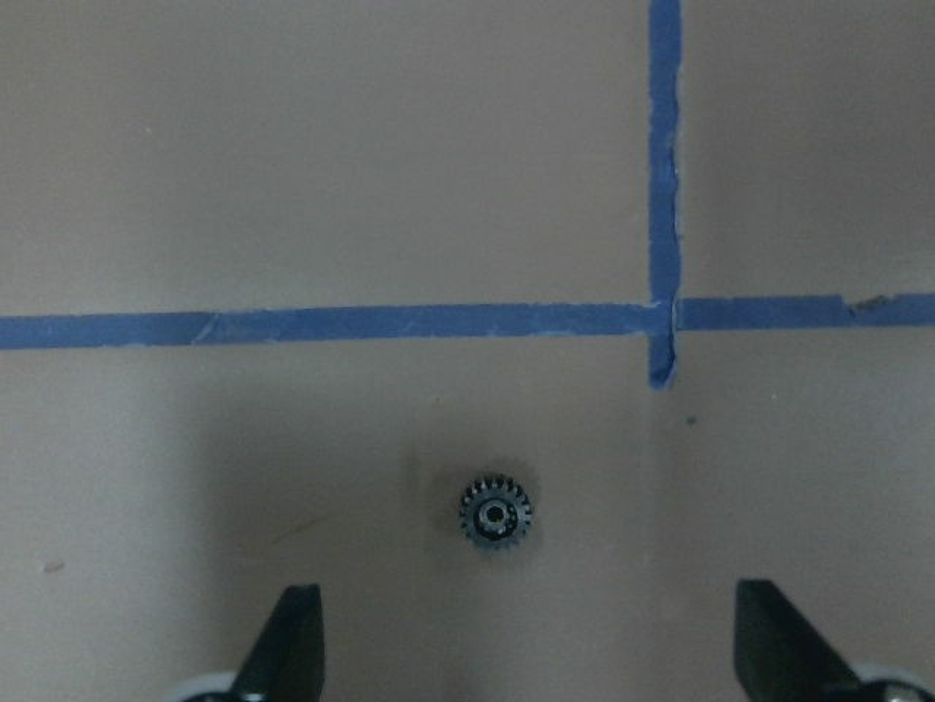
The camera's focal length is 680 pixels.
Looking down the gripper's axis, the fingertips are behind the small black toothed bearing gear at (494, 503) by 4.8 cm.
